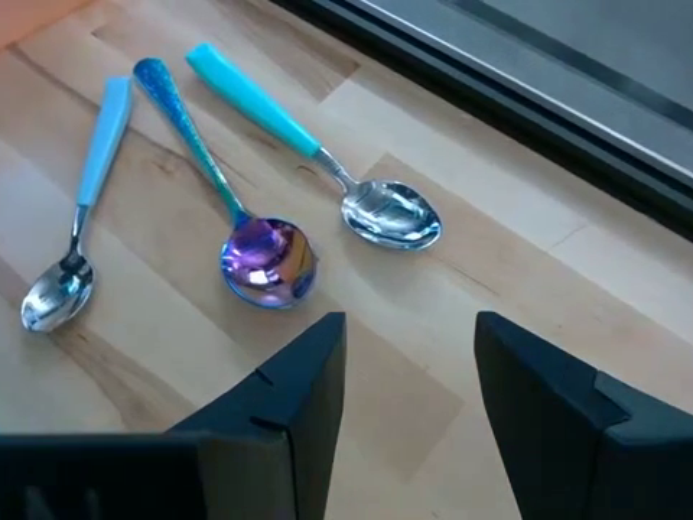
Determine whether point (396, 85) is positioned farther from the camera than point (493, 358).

Yes.

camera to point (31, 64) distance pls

12.4 inches.

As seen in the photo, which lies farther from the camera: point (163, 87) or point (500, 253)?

Point (163, 87).

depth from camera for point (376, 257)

9.4 inches.

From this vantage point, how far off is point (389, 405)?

8.2 inches.

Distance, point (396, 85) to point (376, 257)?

4.6 inches.

